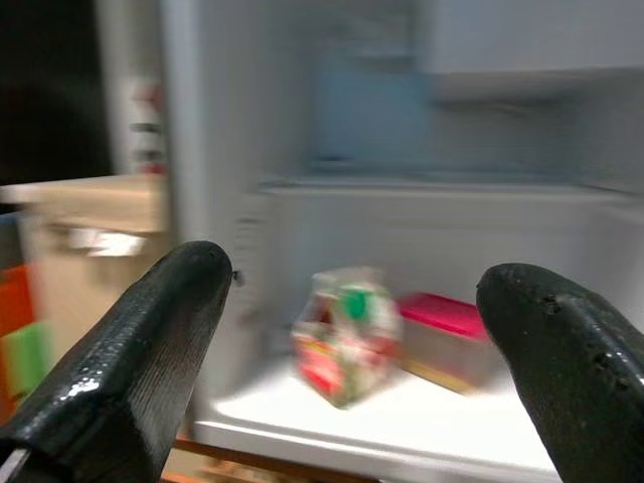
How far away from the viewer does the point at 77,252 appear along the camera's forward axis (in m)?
0.917

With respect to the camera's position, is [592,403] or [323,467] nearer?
[592,403]

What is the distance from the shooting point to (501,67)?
33.5 centimetres

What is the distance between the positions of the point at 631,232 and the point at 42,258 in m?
1.098

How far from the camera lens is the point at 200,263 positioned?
8.8cm

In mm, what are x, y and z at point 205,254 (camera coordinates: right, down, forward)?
(-26, 4, 93)

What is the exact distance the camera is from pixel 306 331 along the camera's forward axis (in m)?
0.397

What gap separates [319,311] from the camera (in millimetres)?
394

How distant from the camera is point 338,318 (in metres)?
0.371

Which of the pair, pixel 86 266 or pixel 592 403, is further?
pixel 86 266

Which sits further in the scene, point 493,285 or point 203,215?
point 203,215

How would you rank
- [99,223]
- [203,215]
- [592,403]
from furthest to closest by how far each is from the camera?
[99,223], [203,215], [592,403]

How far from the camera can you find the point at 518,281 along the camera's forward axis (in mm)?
83

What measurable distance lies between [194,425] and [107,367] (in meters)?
0.359

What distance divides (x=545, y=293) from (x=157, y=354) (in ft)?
0.229

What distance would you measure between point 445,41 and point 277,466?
40.0cm

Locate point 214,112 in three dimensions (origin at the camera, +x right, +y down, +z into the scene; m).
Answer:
(-0.086, -0.102, 0.329)

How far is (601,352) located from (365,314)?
312mm

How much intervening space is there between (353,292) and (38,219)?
0.870m

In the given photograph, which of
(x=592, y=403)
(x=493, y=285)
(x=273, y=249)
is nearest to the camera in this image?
(x=592, y=403)

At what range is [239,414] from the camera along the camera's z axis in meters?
0.362

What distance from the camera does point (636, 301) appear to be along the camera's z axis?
33.8 centimetres

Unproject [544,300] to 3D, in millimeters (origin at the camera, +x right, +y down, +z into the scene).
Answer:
(42, 12, 75)
